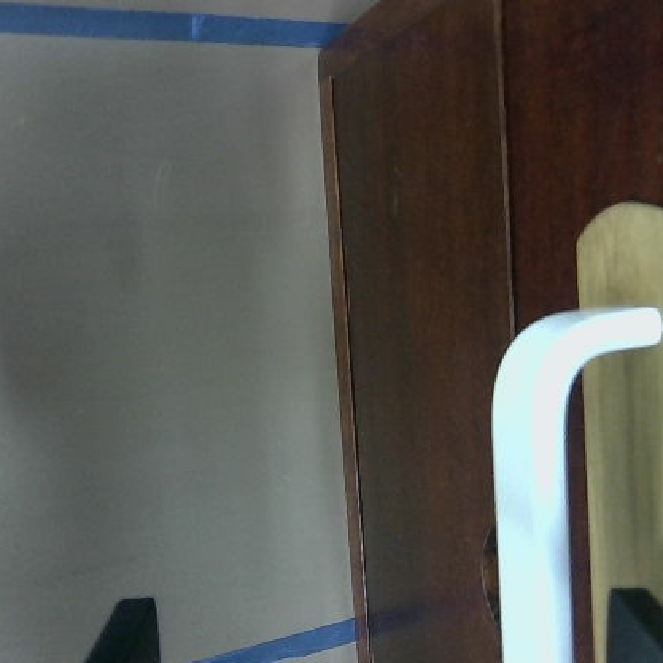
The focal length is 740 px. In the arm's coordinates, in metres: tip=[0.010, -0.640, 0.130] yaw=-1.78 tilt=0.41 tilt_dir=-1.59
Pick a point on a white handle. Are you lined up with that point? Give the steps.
White handle: pixel (541, 366)
Going straight down, the gripper lands at: (222, 488)
Gap right in the picture ≈ 0.016 m
Gap up in the picture ≈ 0.055 m
Picture right, in the arm's axes = (cos(yaw), sin(yaw)) = (cos(-1.78), sin(-1.78)) = (-0.208, -0.978)
Picture up, in the arm's axes = (-sin(yaw), cos(yaw)) = (0.978, -0.208)
Move = gap right × picture right + gap up × picture up = 0.016 × (-0.208, -0.978) + 0.055 × (0.978, -0.208) = (0.050, -0.027) m
Goal = tip + move = (0.010, -0.640) + (0.050, -0.027) = (0.060, -0.667) m
Distance to move = √(0.050² + (-0.027)²) = 0.057 m
Lined up (within 0.02 m)? 0.057 ≥ 0.02, so no
